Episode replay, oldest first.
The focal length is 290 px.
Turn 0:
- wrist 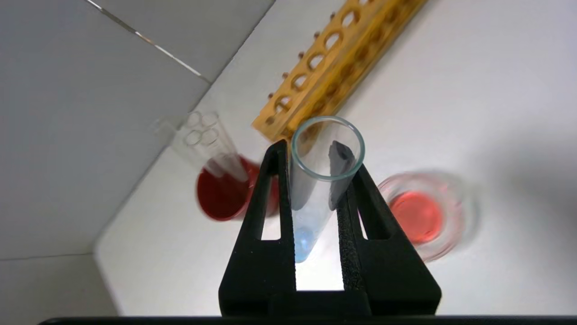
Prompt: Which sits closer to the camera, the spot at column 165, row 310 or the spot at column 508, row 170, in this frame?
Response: spot at column 508, row 170

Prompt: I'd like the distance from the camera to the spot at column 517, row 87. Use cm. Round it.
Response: 31

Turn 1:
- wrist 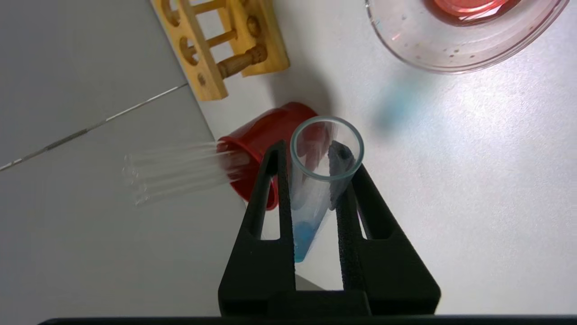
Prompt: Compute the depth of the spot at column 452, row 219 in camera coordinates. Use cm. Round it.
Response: 25

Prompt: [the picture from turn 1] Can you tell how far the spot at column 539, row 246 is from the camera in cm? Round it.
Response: 21

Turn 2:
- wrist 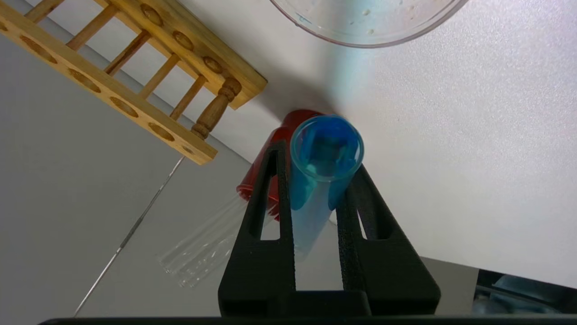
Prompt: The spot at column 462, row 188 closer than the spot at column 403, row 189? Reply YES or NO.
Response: YES.

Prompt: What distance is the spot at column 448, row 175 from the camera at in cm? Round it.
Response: 25

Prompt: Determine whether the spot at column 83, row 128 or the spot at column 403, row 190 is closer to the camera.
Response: spot at column 403, row 190

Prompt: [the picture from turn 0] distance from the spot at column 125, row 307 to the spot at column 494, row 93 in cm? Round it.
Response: 61

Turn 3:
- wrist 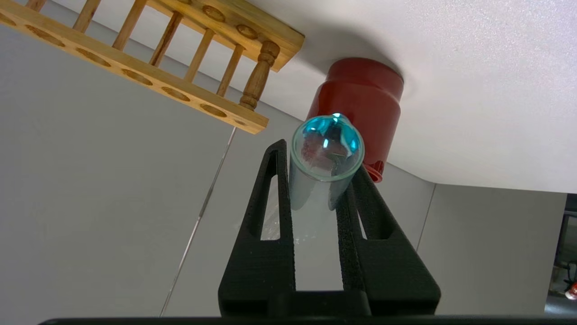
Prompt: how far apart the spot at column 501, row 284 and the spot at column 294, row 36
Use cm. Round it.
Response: 74

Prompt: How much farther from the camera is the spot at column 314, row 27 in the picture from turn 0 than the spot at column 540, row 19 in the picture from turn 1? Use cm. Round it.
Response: 29

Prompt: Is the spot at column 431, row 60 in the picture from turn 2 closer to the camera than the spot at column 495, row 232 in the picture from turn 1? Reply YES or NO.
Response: YES.

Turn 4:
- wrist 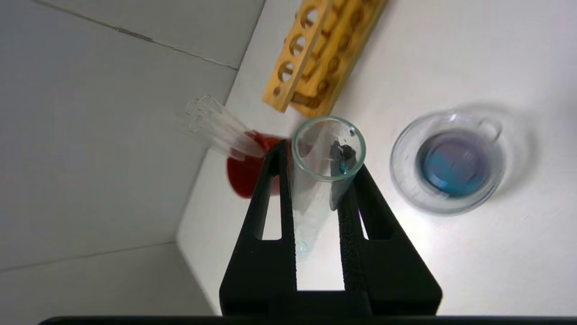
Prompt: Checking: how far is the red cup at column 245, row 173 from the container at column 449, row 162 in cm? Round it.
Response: 23

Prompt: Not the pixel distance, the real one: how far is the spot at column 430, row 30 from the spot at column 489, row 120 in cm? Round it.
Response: 11

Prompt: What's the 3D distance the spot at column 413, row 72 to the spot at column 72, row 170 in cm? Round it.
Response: 49

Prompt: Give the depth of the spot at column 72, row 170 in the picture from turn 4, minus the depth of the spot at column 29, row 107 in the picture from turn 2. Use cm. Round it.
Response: 10

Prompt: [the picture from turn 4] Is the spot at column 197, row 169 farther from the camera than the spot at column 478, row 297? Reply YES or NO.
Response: YES.

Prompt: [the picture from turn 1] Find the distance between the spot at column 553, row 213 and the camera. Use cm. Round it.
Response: 19

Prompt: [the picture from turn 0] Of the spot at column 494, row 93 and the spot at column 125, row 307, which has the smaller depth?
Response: spot at column 494, row 93

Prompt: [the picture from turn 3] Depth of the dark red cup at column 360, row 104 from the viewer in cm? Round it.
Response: 23

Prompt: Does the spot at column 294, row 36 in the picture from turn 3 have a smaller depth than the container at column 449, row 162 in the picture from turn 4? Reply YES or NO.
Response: YES.

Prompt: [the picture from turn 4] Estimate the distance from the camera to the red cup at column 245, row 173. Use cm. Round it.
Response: 38

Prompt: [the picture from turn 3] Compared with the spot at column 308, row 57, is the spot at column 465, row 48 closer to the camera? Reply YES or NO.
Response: YES.

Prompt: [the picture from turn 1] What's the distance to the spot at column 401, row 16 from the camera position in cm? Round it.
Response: 18

